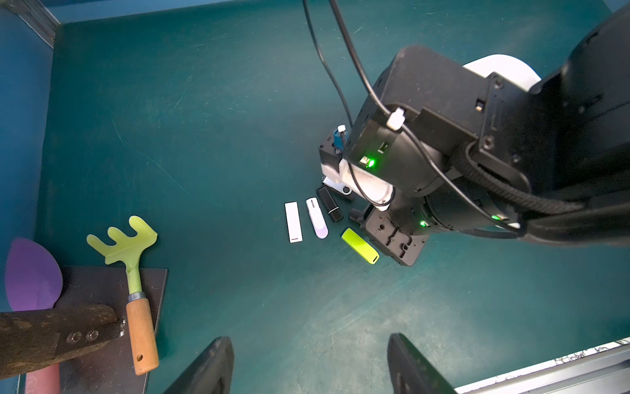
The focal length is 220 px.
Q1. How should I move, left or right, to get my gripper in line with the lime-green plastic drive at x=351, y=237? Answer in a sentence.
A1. From the hand's current position, the lime-green plastic drive at x=351, y=237 is to the right.

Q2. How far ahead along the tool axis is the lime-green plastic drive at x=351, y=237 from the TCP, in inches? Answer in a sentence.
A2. Measured along the approach axis, the fingertips are short of the lime-green plastic drive at x=351, y=237 by 7.8 inches.

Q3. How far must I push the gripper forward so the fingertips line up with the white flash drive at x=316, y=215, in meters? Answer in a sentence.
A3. Along the gripper's pointing direction, the white flash drive at x=316, y=215 lies ahead of the fingertips by 0.215 meters.

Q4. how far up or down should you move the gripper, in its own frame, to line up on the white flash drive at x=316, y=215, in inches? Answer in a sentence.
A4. In the gripper frame, the vertical correction needed to align with the white flash drive at x=316, y=215 is 2.7 inches down.

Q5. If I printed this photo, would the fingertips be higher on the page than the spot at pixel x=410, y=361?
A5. Yep.

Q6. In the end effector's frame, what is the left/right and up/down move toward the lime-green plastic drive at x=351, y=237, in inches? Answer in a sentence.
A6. Aligning the claw with the lime-green plastic drive at x=351, y=237 in the gripper's frame takes 2.2 inches to the right and 3.6 inches down.

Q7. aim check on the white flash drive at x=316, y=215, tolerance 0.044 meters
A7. nope

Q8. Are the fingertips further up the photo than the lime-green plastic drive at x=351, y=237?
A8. Nope.

